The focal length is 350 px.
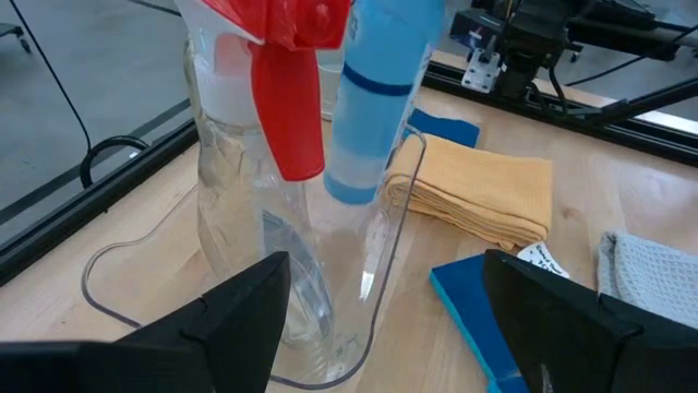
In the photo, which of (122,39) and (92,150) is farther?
(122,39)

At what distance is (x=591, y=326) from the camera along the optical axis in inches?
2.52

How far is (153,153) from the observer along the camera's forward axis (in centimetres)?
40.7

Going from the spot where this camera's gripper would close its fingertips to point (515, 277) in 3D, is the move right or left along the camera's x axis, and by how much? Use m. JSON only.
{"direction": "right", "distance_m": 0.031}

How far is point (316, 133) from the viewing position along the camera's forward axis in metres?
0.102

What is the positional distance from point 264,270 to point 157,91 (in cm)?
237.3

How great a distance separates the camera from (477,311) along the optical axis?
1.017ft

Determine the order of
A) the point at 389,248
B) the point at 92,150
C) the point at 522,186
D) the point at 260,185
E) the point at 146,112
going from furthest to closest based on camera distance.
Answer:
the point at 146,112 → the point at 92,150 → the point at 522,186 → the point at 389,248 → the point at 260,185

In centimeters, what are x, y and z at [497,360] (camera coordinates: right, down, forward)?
(11.7, 12.9, 28.1)

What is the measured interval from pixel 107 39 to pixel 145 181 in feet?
9.052

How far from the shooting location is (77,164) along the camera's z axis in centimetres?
158.5

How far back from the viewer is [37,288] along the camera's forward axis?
296 mm

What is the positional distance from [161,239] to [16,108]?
219.4 centimetres

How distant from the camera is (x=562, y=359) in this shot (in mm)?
73

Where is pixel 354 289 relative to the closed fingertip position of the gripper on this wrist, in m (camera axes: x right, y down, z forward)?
(-0.007, 0.064, 0.219)

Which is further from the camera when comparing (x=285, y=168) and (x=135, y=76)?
(x=135, y=76)

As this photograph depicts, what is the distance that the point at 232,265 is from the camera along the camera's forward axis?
6.92 inches

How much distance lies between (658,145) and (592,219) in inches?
9.54

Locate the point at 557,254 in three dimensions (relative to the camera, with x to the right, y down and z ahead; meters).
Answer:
(0.226, 0.060, 0.385)

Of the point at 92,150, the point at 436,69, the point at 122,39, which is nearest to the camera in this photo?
the point at 436,69

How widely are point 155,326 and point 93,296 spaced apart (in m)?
0.304

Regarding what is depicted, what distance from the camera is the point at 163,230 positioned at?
352 millimetres

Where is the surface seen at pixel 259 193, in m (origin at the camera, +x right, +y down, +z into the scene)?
(-0.037, -0.002, 0.141)

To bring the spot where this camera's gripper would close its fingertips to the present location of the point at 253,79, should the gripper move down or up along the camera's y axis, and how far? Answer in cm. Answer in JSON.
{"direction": "up", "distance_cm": 4.9}

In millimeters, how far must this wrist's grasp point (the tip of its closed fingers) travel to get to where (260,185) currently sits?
60

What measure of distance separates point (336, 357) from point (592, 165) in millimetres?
470
